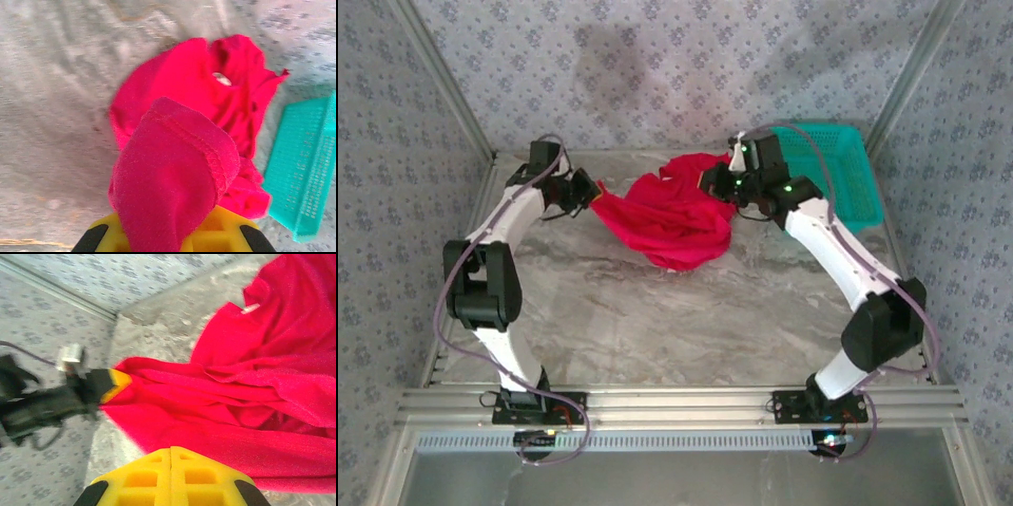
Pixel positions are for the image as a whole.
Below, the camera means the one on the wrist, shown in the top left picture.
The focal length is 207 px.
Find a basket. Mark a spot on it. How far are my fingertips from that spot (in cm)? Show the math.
Where the fingertips would meet: pixel (173, 203), depth ≈ 9.3 cm
Basket: pixel (307, 168), depth ≈ 44.2 cm
Forward = object depth - fingertip depth = 44.2 - 9.3 = 34.9 cm
Right of the fingertips ≈ 29.5 cm
Down from the fingertips ≈ 5.6 cm
Total distance = √(forward² + right² + down²) = √(34.9² + 29.5² + 5.6²) = 46.0 cm
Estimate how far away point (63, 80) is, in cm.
18.7
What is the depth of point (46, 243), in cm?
19.8
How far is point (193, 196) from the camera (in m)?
0.068
